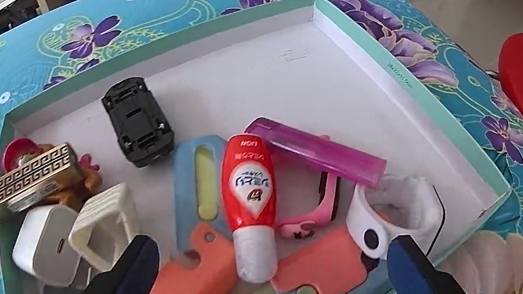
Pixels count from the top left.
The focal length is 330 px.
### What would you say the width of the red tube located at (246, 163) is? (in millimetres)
24 mm.

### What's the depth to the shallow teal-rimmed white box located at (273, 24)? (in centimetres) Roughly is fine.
28 cm.

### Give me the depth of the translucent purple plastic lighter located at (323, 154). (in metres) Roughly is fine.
0.17 m.

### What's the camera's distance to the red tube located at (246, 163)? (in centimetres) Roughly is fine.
16 cm.

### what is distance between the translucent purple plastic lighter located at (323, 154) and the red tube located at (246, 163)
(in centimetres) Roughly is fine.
4 cm.

